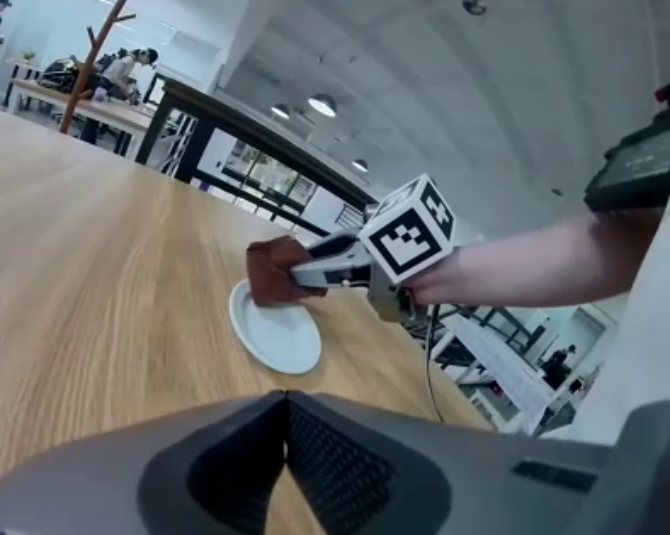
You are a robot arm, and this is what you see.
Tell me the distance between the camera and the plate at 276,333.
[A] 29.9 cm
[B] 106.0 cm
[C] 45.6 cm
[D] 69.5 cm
[A]
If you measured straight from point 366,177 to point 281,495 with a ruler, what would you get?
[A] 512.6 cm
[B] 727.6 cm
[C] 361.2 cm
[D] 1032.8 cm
[B]
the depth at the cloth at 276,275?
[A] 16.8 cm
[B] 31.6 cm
[B]
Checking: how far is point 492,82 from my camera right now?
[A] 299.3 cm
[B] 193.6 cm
[A]
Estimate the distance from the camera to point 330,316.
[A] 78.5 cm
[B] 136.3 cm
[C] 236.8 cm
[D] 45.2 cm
[D]
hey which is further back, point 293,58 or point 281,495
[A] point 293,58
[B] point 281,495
[A]
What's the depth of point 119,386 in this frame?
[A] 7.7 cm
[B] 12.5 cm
[B]
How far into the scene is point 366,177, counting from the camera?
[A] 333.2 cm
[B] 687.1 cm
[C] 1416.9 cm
[B]
